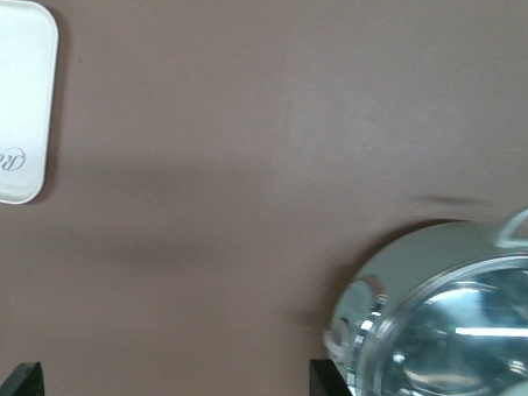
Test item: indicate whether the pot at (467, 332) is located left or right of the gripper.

Right

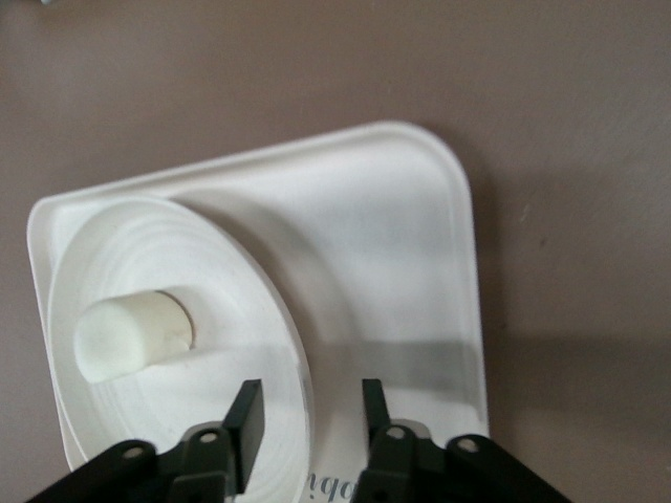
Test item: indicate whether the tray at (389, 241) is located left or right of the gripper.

Right

